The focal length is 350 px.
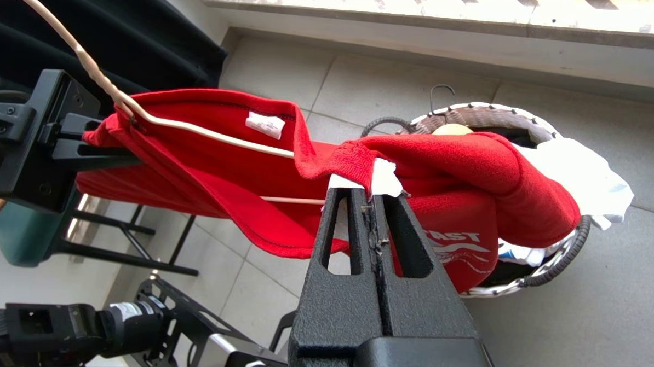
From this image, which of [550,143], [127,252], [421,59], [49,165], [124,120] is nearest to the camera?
[124,120]

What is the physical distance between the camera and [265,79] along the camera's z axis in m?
1.514

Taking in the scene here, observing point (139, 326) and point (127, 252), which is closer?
point (139, 326)

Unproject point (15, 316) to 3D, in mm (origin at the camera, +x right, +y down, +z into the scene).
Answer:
(-422, 181, 478)

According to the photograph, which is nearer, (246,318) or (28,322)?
(28,322)

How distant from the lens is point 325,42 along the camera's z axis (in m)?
1.291

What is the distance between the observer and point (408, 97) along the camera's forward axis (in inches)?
44.36

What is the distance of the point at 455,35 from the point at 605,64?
33.0 cm

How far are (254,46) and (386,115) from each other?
2.672 ft

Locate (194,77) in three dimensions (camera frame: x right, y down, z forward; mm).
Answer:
(-280, -225, 744)

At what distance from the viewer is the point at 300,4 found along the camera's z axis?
1.081 metres

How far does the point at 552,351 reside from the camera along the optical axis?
0.783m

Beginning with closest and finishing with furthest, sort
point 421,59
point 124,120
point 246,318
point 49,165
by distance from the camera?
point 124,120, point 49,165, point 421,59, point 246,318

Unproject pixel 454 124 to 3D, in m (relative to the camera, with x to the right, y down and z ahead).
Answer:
(0.249, -0.115, 0.678)

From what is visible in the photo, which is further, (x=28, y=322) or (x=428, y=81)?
(x=428, y=81)

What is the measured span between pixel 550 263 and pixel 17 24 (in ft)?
3.033

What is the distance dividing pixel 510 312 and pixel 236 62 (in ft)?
4.906

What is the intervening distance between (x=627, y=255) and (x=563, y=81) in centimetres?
43.1

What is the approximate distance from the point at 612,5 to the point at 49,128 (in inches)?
34.34

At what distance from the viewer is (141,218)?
5.669 ft

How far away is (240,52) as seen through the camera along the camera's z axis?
1664 millimetres

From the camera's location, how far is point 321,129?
1286 mm

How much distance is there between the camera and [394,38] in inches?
40.80
